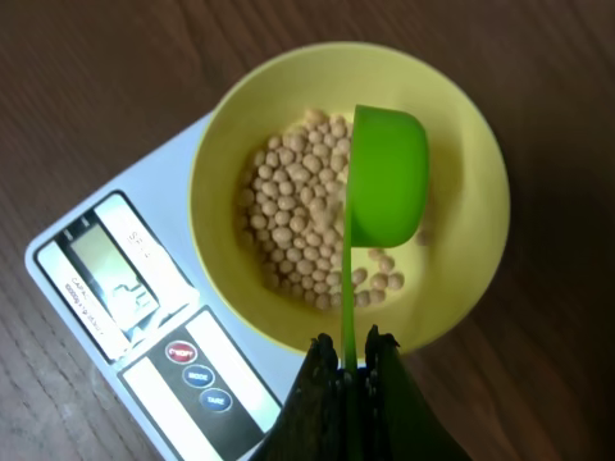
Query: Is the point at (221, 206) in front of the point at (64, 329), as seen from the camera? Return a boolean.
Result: True
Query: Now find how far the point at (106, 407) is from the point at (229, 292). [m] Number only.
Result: 0.123
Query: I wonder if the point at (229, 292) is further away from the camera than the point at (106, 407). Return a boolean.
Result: False
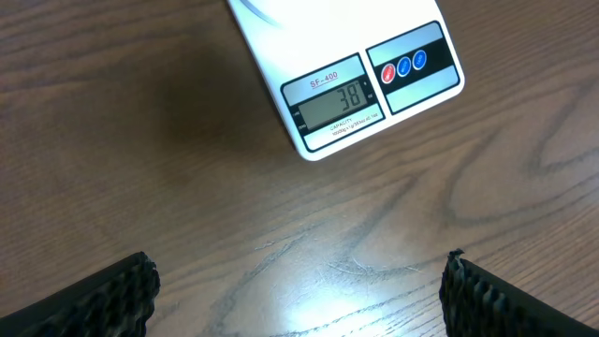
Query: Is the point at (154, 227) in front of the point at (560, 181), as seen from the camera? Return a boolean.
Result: True
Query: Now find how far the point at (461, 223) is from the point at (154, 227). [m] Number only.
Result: 0.248
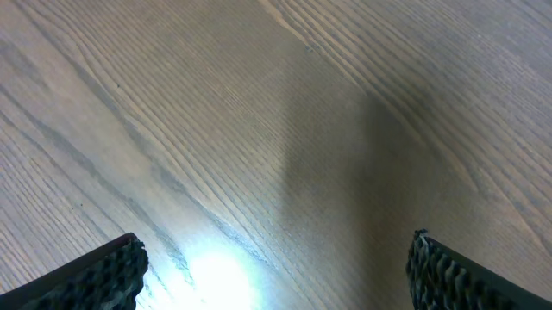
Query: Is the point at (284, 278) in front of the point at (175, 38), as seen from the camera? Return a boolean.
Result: True
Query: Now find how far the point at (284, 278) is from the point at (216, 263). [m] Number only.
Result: 0.062
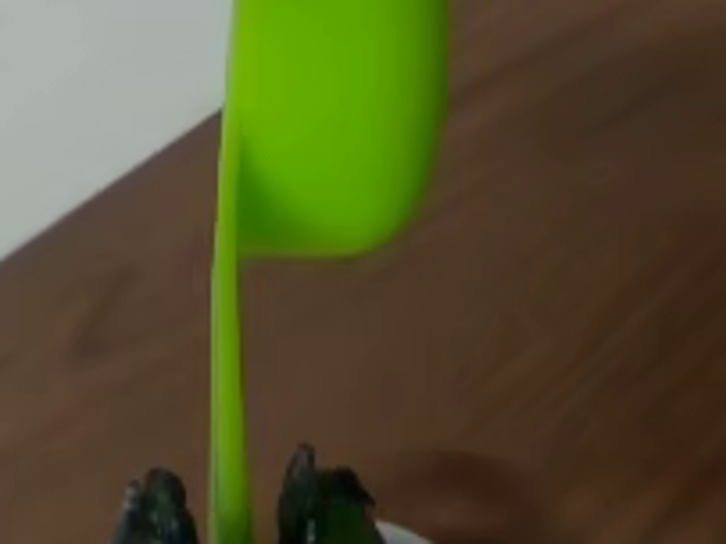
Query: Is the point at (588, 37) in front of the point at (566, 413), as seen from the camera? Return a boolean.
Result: False
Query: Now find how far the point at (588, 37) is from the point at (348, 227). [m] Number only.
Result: 0.426
